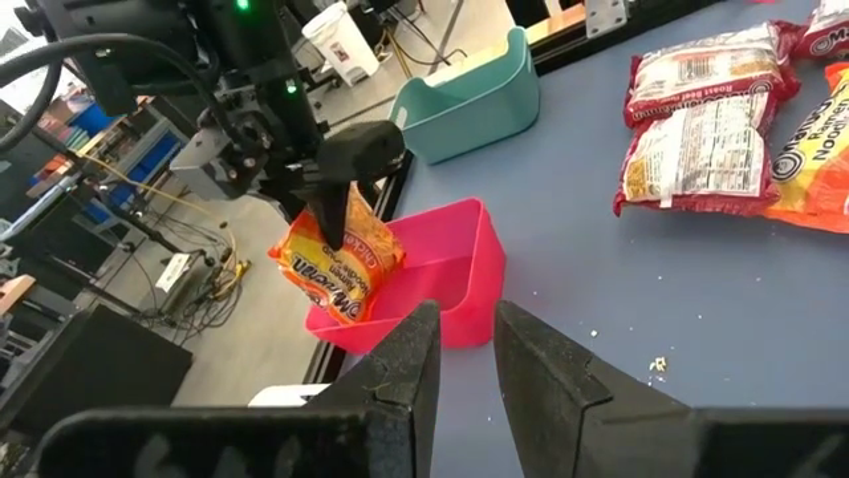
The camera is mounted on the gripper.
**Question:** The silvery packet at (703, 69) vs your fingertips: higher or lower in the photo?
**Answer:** higher

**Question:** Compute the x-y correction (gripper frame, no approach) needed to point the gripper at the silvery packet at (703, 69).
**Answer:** right: 0.238 metres and up: 0.071 metres

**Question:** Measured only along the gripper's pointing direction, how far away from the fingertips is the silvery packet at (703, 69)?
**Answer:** approx. 0.320 metres

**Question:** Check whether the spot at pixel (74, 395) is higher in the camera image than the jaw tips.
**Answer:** no

